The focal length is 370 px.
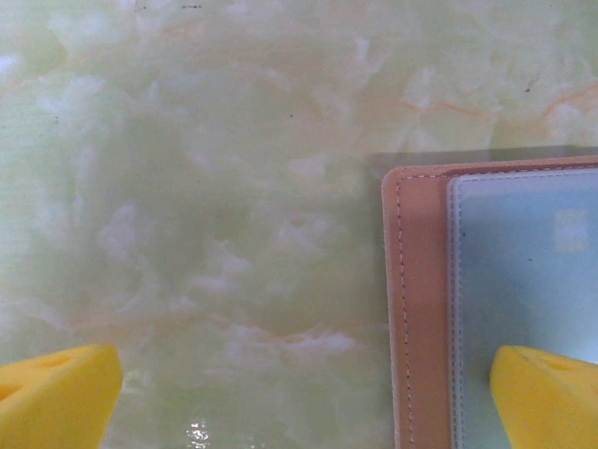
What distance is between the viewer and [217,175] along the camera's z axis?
10.4 centimetres

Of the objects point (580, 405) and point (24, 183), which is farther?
point (24, 183)

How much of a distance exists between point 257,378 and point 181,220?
0.048 m

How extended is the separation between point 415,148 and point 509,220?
0.030m

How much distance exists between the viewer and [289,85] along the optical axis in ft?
0.342

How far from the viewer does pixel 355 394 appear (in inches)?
4.01

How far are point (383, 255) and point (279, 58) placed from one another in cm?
6.2

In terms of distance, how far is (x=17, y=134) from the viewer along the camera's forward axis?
0.344 feet

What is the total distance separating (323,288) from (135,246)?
0.053m

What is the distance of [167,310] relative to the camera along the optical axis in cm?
10.3

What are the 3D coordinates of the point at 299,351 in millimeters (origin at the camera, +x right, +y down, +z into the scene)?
(0, 35, 102)

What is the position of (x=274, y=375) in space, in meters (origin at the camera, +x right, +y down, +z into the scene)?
(-0.007, 0.041, 0.102)

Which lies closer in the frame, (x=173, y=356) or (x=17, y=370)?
(x=17, y=370)

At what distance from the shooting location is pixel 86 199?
104mm

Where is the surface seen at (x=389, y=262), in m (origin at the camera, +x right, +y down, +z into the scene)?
(0.024, 0.010, 0.100)

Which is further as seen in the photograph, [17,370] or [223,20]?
[223,20]

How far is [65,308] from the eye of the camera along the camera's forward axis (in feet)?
0.340

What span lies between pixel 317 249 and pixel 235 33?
65 mm

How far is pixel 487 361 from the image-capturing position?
0.095 metres

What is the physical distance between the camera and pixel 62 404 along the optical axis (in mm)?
73

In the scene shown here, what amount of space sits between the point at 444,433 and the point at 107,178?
11.6cm
